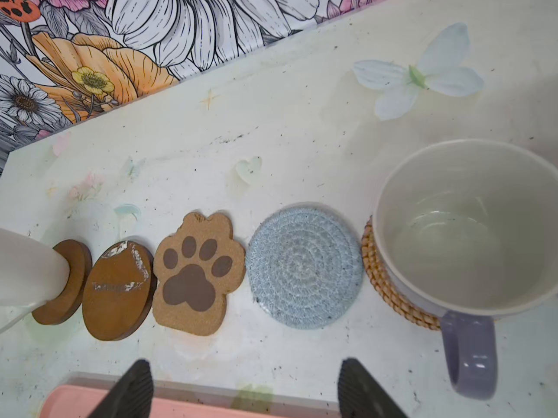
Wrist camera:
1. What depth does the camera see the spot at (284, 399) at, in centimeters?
Depth: 24.1 centimeters.
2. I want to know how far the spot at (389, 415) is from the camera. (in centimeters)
The spot at (389, 415) sits about 7.3 centimeters away.
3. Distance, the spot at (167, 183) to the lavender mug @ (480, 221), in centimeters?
About 32.5 centimeters apart.
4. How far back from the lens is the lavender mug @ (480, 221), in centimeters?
Estimated at 22.7 centimeters.
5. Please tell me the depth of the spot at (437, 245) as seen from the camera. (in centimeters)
Roughly 23.3 centimeters.
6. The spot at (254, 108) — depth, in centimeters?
That's 36.0 centimeters.
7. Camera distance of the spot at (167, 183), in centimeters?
36.9 centimeters from the camera.
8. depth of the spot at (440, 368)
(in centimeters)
Close to 21.8 centimeters.
